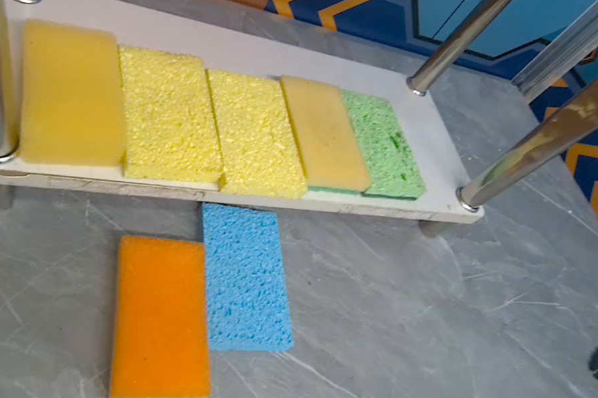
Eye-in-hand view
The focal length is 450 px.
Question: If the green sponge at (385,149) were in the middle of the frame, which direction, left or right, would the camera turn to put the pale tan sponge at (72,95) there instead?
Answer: left

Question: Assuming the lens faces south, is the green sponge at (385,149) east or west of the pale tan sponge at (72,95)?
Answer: west

